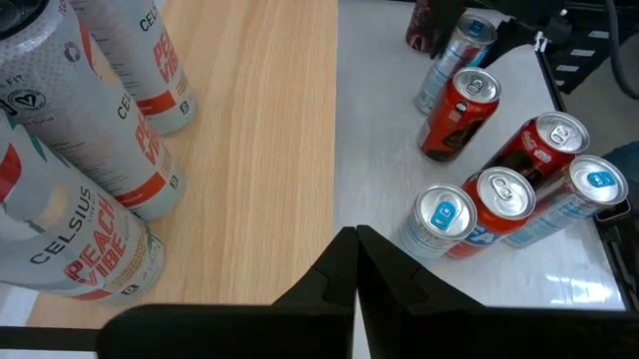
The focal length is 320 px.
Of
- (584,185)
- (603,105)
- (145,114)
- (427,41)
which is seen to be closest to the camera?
(145,114)

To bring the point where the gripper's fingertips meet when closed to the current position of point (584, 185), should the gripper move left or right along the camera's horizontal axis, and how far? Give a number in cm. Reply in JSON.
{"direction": "right", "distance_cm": 23.2}

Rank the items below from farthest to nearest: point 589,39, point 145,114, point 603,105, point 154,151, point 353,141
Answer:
1. point 603,105
2. point 589,39
3. point 353,141
4. point 145,114
5. point 154,151

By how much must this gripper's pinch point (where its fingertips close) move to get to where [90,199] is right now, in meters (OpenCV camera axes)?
(-0.116, -0.011, 0.036)

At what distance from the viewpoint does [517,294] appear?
1.239ft

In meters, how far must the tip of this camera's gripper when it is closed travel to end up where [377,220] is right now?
0.307

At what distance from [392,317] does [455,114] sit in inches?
13.71

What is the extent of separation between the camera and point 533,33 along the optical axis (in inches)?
14.33

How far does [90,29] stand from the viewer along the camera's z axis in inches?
7.13

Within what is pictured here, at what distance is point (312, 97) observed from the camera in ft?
0.996

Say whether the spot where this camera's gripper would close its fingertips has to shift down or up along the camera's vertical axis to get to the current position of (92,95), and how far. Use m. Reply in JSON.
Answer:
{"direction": "up", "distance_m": 0.058}

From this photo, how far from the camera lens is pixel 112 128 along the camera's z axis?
157 millimetres

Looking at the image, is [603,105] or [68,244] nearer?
[68,244]

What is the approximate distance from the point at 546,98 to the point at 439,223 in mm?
411

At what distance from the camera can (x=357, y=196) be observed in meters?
0.423

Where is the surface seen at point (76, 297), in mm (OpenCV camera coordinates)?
(-133, 62, 172)

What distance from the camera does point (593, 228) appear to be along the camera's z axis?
423 mm

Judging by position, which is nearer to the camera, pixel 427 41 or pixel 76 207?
pixel 76 207

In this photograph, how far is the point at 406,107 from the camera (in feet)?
1.639

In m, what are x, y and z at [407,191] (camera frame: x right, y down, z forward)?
(0.114, 0.013, 0.431)

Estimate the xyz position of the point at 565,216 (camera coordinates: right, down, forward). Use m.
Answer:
(0.241, 0.034, 0.316)

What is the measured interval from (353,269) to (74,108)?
0.458ft

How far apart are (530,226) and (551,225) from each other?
0.075ft

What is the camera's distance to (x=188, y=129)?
0.908ft

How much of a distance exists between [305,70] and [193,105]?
11.3 cm

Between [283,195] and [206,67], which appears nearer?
[283,195]

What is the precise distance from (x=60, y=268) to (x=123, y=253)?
33 millimetres
